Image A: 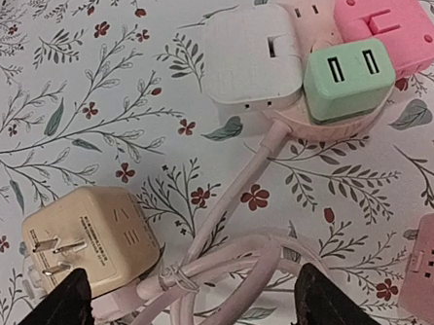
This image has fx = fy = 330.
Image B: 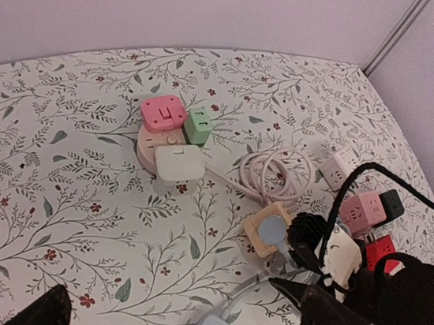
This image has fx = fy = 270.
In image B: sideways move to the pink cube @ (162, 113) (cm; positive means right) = -3.5
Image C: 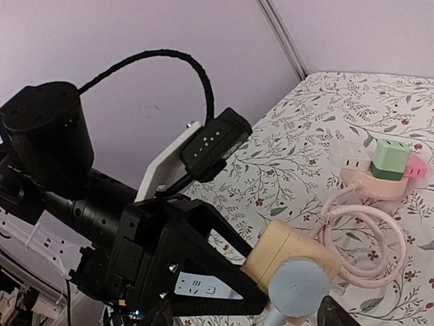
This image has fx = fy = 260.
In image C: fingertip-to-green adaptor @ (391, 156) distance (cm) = 27.0
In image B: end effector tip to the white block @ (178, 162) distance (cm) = 27.6
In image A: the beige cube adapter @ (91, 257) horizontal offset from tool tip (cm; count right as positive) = -5.1
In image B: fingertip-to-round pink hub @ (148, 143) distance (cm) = 31.1
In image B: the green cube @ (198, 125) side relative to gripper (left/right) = right
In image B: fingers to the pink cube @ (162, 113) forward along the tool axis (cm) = 33.2
